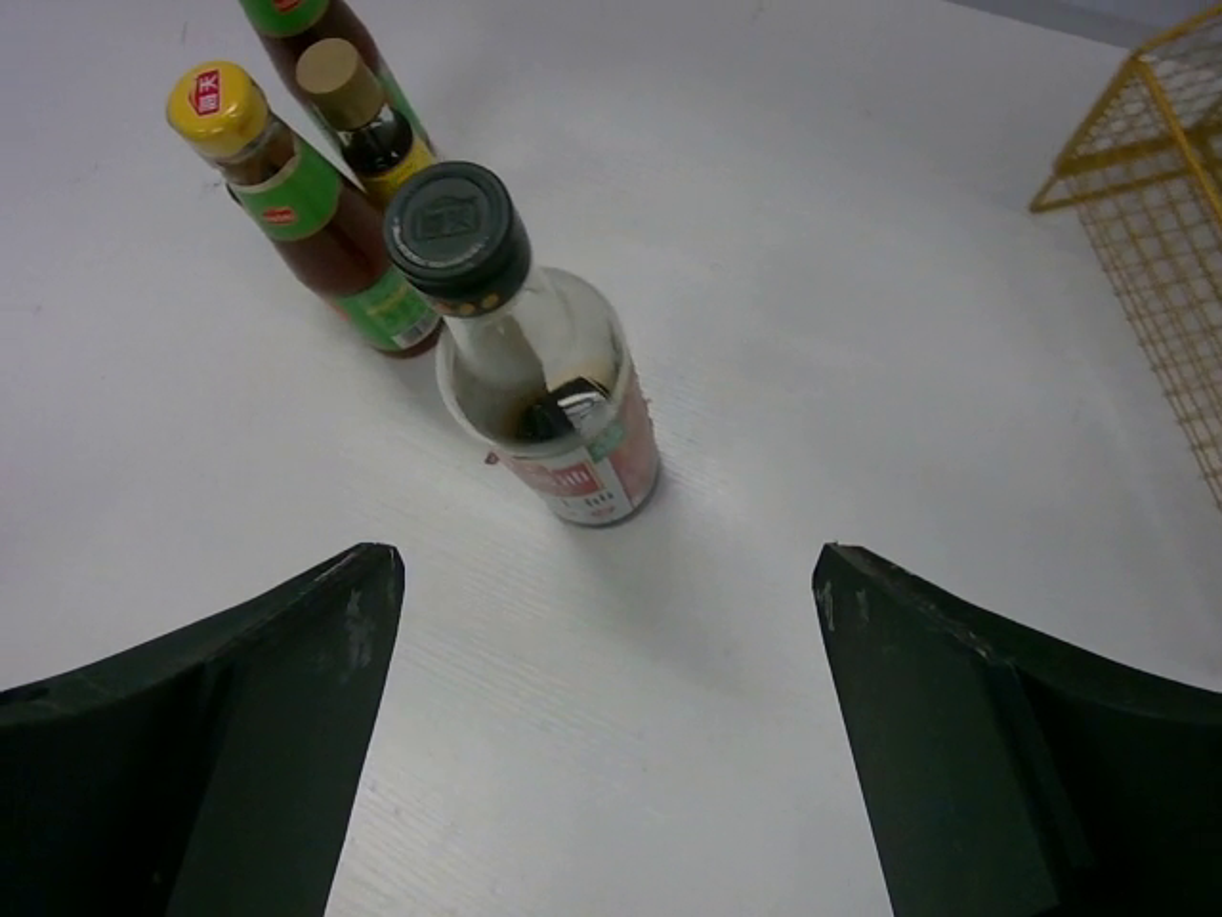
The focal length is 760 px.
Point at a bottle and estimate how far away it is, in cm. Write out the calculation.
Location: (537, 377)
Opposite edges: (437, 376), (613, 311)
Span in pixels = sqrt((613 - 437)**2 + (376 - 311)**2) = 188 px
Actual span ~ 6.2 cm
Distance = focal length * actual span / span in pixels = 760 * 6.2 / 188 = 25.1 cm
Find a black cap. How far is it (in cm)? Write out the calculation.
Location: (455, 234)
Opposite edges: (422, 171), (491, 309)
Span in pixels = sqrt((491 - 422)**2 + (309 - 171)**2) = 154 px
Actual span ~ 3.5 cm
Distance = focal length * actual span / span in pixels = 760 * 3.5 / 154 = 17.3 cm
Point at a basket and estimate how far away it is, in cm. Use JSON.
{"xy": [1138, 167], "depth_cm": 40.2}
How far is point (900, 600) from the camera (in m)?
0.107
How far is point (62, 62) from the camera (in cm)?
53.6
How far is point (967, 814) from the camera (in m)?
0.087
